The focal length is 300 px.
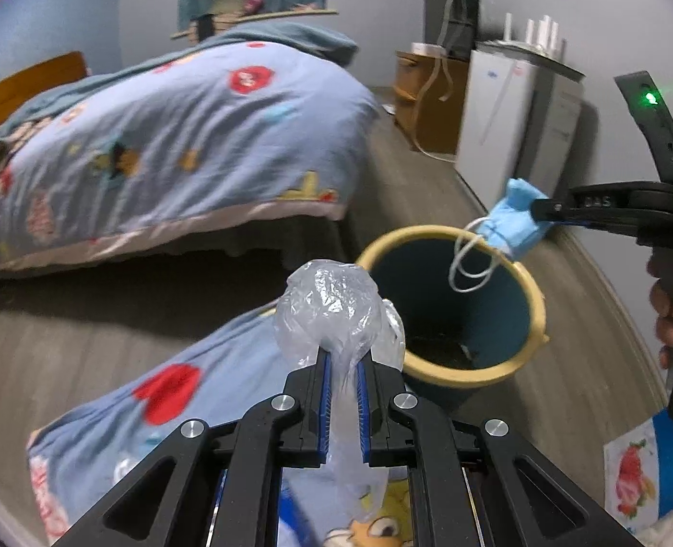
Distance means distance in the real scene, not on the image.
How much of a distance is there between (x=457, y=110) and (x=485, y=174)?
51.9cm

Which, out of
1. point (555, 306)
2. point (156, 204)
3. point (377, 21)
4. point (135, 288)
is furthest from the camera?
point (377, 21)

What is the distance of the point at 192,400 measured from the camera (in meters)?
0.277

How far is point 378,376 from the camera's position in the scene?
0.082 metres

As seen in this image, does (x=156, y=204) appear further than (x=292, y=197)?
Yes

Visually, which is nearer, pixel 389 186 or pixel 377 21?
pixel 389 186

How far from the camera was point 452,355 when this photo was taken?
19.14 inches

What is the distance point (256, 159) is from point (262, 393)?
0.975ft

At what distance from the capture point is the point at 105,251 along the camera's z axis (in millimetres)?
499

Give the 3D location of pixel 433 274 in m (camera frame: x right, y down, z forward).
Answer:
(0.162, 0.001, 0.475)

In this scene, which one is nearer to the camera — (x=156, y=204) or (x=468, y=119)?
(x=156, y=204)

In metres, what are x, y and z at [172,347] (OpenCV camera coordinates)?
(-0.374, 0.168, 0.584)

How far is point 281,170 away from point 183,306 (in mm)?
485

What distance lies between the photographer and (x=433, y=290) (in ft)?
1.621

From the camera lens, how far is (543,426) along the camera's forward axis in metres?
0.427

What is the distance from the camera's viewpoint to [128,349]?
0.569 metres

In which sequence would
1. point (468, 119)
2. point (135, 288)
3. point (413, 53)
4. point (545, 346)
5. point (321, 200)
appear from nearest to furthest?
point (321, 200) < point (545, 346) < point (135, 288) < point (468, 119) < point (413, 53)

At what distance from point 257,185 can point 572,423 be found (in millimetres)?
747

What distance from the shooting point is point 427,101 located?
1.134 metres

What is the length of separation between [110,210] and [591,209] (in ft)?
2.339

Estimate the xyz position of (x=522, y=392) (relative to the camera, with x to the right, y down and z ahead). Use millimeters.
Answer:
(383, 249, 489)

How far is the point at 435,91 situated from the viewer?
109.1 centimetres

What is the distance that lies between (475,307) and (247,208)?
403 mm
